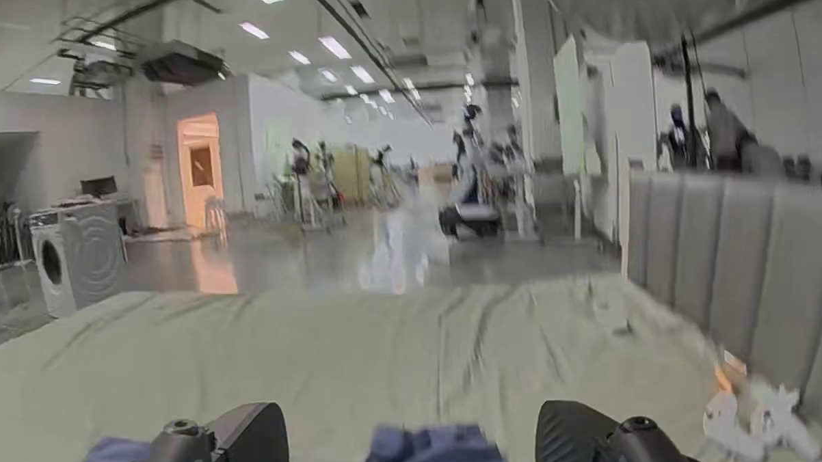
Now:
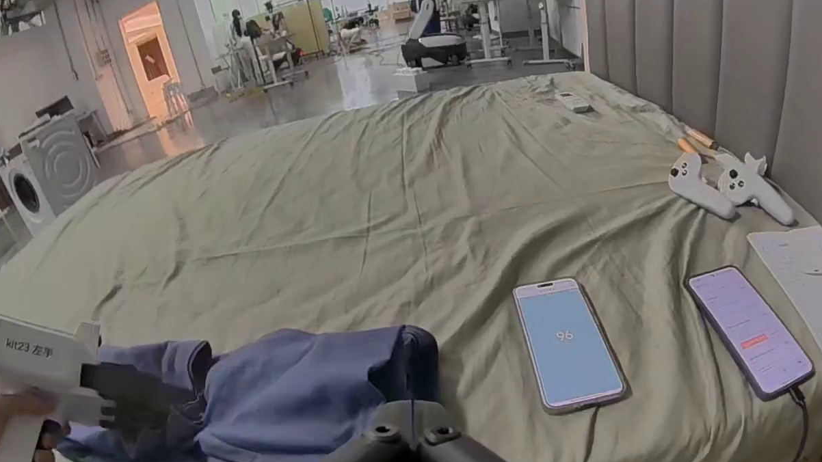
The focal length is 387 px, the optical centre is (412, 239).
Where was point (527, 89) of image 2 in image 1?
[566, 297]
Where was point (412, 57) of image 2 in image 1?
[447, 223]
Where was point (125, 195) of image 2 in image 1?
[148, 321]
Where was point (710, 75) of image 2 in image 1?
[750, 299]
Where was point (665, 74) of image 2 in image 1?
[705, 291]
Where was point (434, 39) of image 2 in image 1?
[471, 209]
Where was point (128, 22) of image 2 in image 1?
[186, 125]
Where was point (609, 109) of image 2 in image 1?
[647, 329]
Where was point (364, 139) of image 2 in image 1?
[400, 336]
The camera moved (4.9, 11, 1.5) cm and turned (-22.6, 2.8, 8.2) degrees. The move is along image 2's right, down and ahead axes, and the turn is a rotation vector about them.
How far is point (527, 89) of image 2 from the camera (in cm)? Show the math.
Same point in image 1: (566, 297)
Lens distortion: too large to triangulate
Depth ≈ 102.8 cm
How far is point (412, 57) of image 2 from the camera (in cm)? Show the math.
Same point in image 1: (447, 223)
Lens distortion: too large to triangulate
Depth ≈ 396.8 cm
